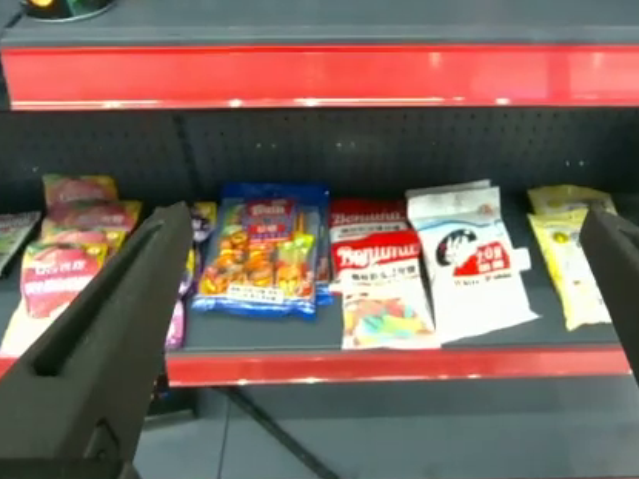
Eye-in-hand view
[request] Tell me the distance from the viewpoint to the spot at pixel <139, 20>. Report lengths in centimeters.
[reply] It's roughly 36.1 cm from the lens.
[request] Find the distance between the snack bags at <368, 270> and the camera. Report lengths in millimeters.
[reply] Roughly 666 mm.
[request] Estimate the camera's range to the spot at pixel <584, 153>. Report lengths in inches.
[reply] Looks like 29.6 in.
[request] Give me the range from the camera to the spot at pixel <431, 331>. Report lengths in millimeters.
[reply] It's about 637 mm away.
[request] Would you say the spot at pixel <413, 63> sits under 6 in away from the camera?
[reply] No
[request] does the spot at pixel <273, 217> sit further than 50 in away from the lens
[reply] No
